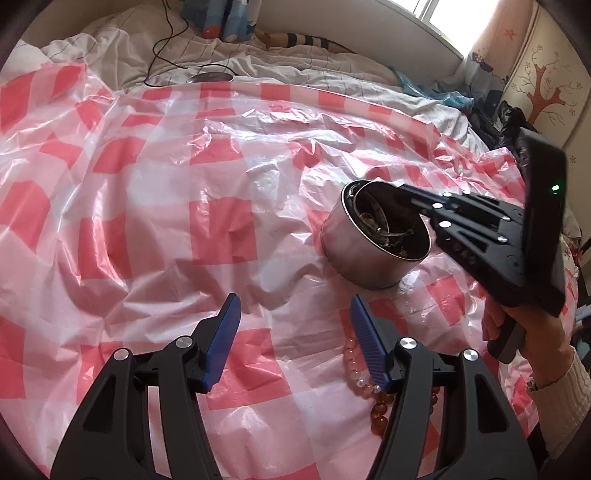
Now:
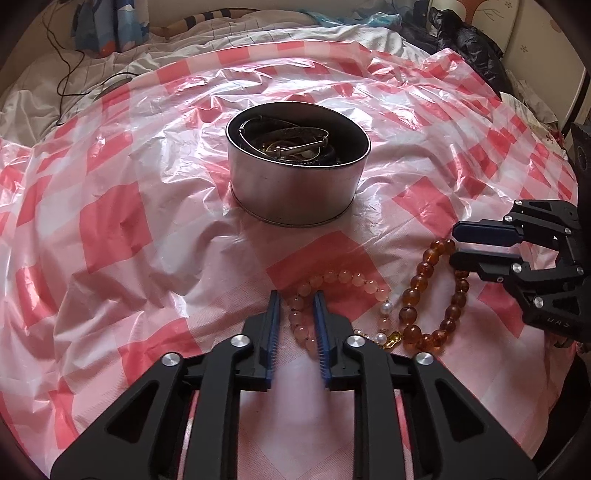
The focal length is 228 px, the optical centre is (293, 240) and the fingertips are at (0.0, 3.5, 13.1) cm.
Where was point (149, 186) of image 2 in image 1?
[261, 211]
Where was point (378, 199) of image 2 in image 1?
[417, 283]
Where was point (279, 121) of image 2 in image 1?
[371, 198]
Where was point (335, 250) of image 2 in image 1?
[383, 311]
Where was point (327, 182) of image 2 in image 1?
[394, 265]
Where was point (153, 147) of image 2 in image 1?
[267, 174]
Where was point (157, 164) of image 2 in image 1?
[271, 194]
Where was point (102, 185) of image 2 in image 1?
[216, 188]
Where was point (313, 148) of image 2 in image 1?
[391, 237]
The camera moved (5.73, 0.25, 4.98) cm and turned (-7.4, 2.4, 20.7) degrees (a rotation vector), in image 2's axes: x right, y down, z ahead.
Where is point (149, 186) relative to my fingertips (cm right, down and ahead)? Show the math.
In image 1: (261, 211)
Lens distortion: too large to triangulate
Depth: about 13.8 cm
Right of the camera: about -10.5 cm
Down from the camera: about -3.9 cm
Offset = (right, down, depth) - fingertips = (-10.5, -3.9, 13.8) - (0.0, 3.5, 13.1) = (-10.5, -7.4, 0.7) cm
Would closing now pinch that exact spot? no
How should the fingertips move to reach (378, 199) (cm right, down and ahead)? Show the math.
In image 1: (417, 283)
Lens distortion: too large to triangulate
Depth: about 16.5 cm
Right of the camera: about 6.6 cm
Down from the camera: about -3.2 cm
Offset = (right, down, depth) - fingertips = (6.6, -3.2, 16.5) - (0.0, 3.5, 13.1) = (6.6, -6.7, 3.4) cm
Would closing now pinch that exact spot? no
